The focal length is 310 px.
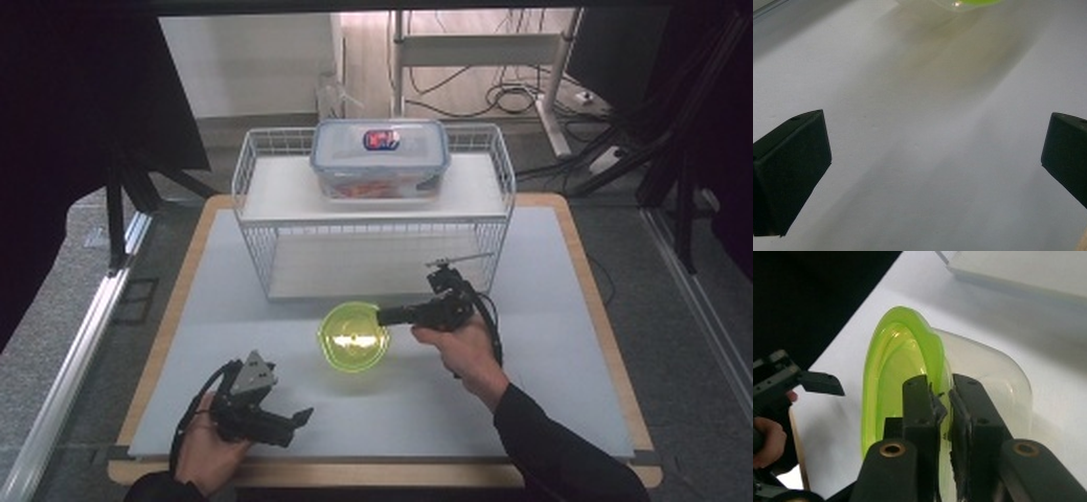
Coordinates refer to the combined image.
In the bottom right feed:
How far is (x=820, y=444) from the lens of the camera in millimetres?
335

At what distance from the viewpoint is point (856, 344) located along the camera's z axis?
0.386 m

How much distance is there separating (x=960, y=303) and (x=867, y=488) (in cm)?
24.8

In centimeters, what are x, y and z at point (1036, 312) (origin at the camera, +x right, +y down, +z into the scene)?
(8.4, -4.6, 22.4)

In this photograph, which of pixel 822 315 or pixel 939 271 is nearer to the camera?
pixel 939 271

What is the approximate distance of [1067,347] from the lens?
7.69 inches

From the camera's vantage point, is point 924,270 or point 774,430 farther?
point 924,270

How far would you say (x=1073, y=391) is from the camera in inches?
7.08

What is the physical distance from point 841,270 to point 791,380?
1000 mm

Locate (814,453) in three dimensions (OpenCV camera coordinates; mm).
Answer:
(-118, 85, 336)

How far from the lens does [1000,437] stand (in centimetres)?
7.7

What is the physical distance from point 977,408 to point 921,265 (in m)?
0.319

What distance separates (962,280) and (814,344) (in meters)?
1.006

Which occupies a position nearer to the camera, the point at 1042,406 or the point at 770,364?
the point at 1042,406

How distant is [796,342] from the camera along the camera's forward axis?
3.806ft

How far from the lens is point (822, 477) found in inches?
11.97

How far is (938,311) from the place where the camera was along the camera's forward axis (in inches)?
12.02
